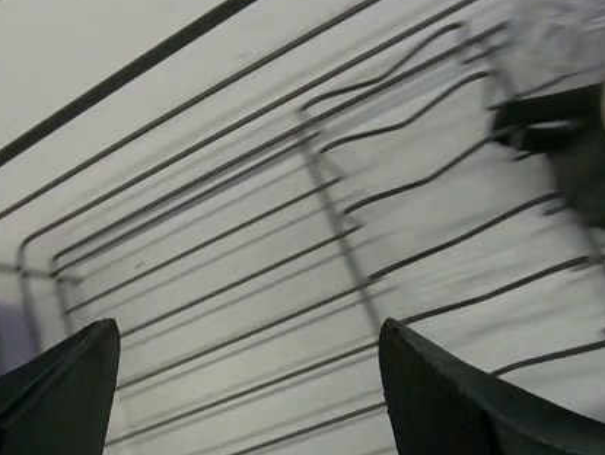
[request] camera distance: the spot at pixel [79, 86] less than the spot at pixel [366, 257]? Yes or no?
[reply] no
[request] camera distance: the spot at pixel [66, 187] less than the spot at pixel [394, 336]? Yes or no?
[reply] no
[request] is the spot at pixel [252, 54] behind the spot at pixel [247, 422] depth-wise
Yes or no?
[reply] yes
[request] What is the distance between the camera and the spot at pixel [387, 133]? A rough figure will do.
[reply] 0.34 meters
